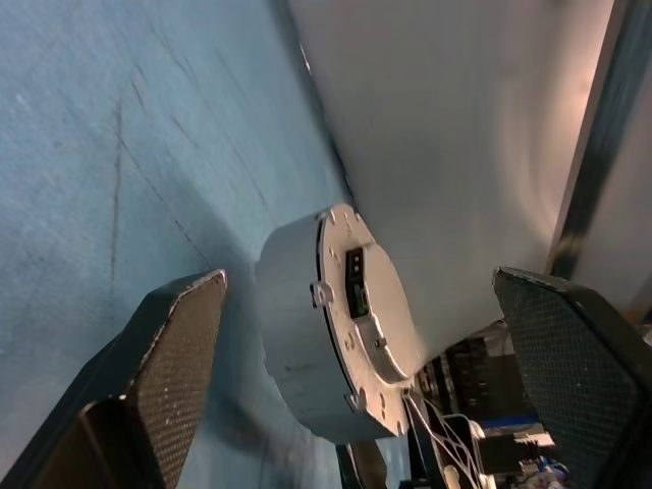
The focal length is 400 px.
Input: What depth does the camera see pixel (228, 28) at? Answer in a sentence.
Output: It's about 25.9 cm away.
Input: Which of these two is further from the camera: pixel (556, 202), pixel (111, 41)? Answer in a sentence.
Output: Pixel (556, 202), it's more distant.
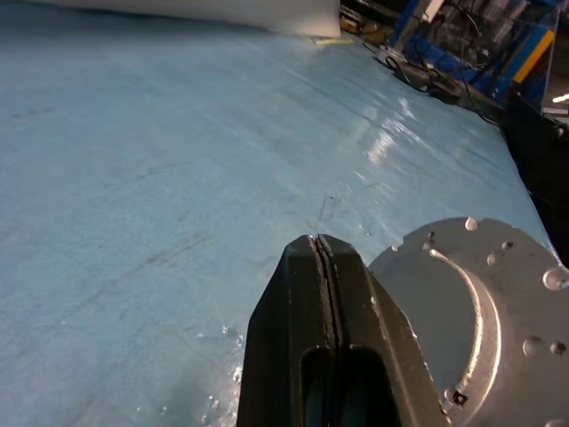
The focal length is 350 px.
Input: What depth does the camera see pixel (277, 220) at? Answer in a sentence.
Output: It's about 25.5 cm away.
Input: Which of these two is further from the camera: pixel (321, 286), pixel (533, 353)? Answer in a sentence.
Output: Pixel (533, 353), it's more distant.
